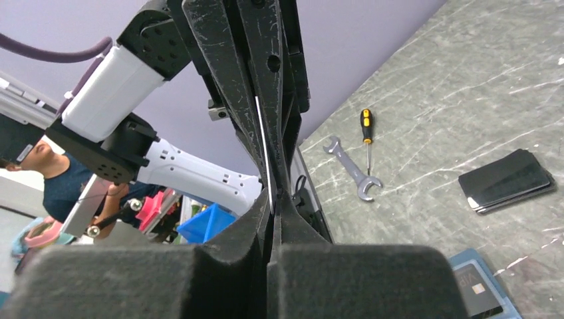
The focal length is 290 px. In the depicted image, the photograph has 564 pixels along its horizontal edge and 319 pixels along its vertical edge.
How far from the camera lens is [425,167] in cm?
47.1

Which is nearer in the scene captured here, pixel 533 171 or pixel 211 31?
pixel 211 31

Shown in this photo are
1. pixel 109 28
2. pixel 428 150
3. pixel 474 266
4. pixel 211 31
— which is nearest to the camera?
pixel 211 31

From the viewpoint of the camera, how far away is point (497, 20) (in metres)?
0.512

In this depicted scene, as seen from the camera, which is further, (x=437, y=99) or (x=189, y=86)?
(x=189, y=86)

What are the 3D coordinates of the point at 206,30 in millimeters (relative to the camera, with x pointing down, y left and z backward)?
(-69, 44, -156)

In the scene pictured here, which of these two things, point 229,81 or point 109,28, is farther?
point 109,28

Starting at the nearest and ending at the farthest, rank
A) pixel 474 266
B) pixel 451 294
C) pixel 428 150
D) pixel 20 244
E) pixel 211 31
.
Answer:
pixel 451 294, pixel 211 31, pixel 474 266, pixel 428 150, pixel 20 244

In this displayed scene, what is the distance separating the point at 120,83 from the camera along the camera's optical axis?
30.9 cm

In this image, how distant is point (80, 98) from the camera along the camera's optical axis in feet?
1.103

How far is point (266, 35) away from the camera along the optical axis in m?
0.158

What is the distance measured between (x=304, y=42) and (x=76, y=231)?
2.887 ft

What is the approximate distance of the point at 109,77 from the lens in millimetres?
305

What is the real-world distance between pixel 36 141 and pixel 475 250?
1.053 meters

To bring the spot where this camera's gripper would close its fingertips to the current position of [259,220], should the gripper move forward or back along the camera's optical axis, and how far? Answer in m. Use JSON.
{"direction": "back", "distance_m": 0.051}

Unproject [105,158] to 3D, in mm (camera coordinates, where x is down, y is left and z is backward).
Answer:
(0, 252, -397)

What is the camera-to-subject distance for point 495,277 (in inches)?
13.01

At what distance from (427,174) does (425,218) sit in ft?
0.250

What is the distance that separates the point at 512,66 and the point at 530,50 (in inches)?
1.25

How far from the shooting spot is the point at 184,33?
0.168 metres

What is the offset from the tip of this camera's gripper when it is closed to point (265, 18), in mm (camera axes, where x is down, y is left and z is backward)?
(-94, 6, -6)

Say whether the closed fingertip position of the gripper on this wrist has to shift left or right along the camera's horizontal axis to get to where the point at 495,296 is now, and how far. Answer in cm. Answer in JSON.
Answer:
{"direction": "right", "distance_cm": 23.4}

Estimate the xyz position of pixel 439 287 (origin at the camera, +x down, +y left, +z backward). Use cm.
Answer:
(1.4, -1.6, -3.0)

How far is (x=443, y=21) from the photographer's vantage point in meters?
0.617

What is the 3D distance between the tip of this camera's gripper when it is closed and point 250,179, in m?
0.371

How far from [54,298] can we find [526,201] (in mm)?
447
